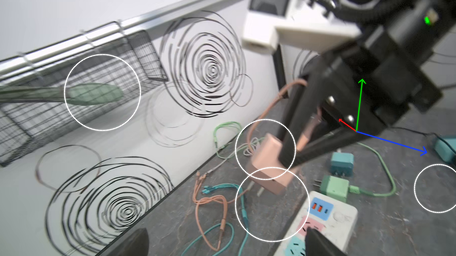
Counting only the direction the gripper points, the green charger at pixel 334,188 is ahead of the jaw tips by 19.1 cm.
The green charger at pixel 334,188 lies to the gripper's right.
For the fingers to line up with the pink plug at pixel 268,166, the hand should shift 4.2 cm right.
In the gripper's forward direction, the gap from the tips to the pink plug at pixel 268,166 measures 7.5 cm.
